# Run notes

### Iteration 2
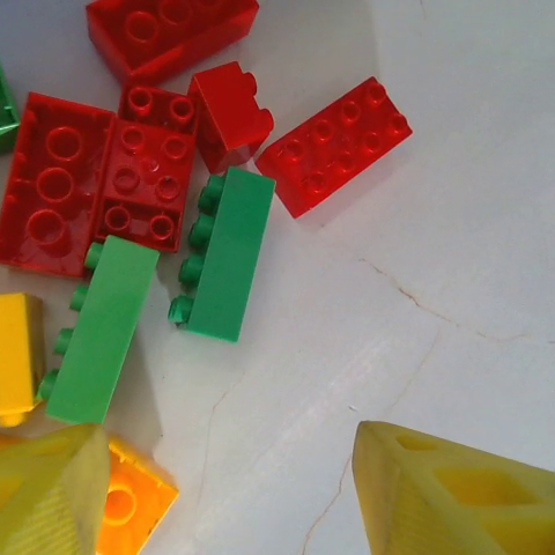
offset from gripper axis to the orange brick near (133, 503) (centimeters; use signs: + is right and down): -3.4, 6.9

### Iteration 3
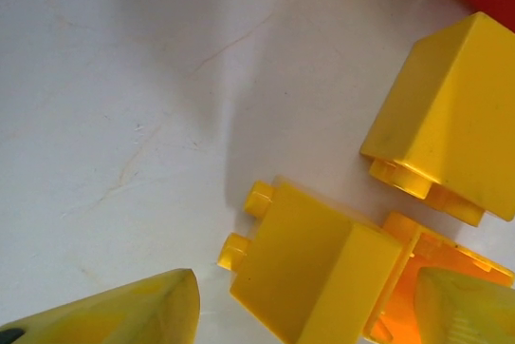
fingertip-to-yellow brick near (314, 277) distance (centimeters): 1.0
